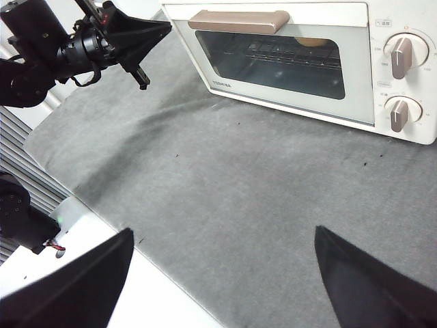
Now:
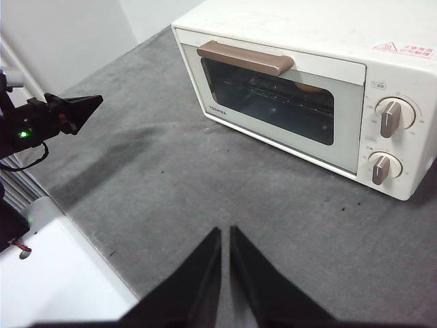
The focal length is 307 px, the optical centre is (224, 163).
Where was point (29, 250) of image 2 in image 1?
[63, 249]
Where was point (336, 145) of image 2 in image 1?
[349, 98]
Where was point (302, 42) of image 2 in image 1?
out of view
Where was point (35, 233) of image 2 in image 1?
[67, 232]
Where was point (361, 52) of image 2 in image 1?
out of view
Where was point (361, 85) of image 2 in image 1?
[365, 27]
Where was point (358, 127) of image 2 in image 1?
[369, 74]
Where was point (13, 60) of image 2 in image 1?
hidden
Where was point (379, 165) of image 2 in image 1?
[396, 111]
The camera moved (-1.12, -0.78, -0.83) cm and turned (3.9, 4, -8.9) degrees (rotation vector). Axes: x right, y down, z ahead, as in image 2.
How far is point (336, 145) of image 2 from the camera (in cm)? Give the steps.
Match in image 1: (349, 98)
Lens distortion: small
With the camera's turn undone = (349, 98) rotated by (-3.9, -4, 8.9) degrees = (330, 139)
Shift in x = 330 - 336 = -6 px, too small to triangulate
Estimated depth ≈ 39.0 cm
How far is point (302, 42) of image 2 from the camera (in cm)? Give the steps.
Match in image 1: out of view, so can't triangulate
Estimated depth ≈ 33.3 cm
